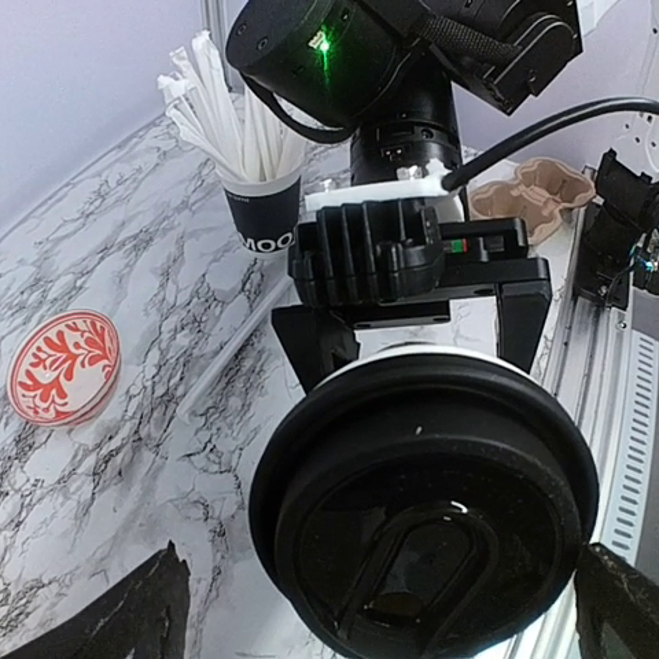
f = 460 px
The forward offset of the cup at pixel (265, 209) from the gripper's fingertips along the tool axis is 37.9cm.
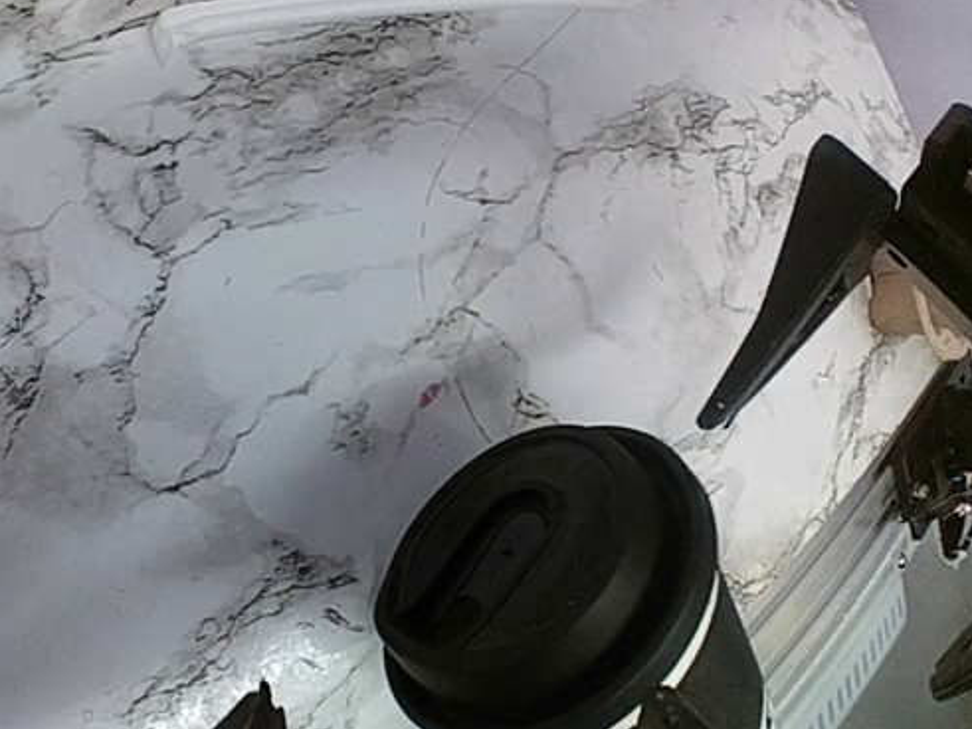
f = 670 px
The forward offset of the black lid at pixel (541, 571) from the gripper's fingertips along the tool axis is 4.3cm.
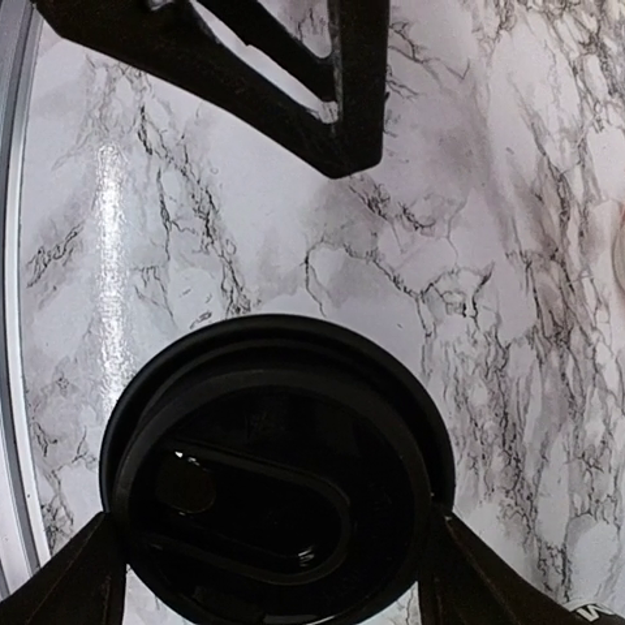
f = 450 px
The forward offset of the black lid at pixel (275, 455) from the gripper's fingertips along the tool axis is 0.8cm.
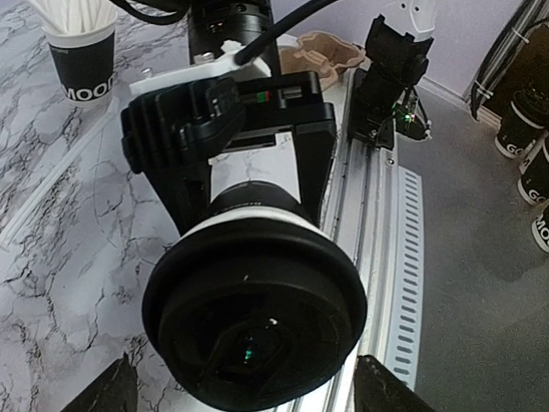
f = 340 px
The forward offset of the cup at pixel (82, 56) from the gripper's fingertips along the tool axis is 28.7cm.
